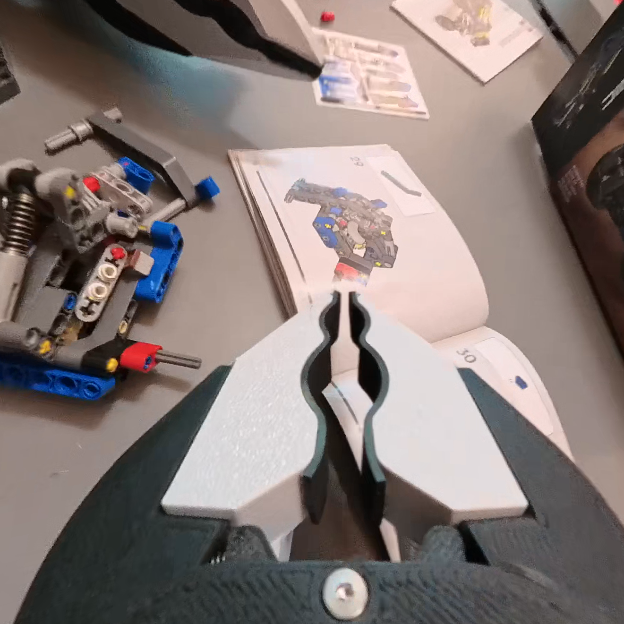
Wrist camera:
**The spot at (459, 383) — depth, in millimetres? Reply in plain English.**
Relative to the camera, the spot at (459, 383) sits at a depth of 86 mm.

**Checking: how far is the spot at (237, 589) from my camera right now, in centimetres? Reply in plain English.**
The camera sees the spot at (237, 589) at a depth of 4.9 cm.

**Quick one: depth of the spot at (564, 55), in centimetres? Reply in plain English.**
Along the camera's viewing axis, the spot at (564, 55) is 37.1 cm out.

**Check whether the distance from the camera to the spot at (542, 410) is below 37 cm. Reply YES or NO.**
YES.

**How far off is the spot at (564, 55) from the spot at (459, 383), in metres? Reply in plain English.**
A string stretched from the spot at (459, 383) to the spot at (564, 55) would measure 0.452 m.

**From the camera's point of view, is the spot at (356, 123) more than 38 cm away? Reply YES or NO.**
NO.

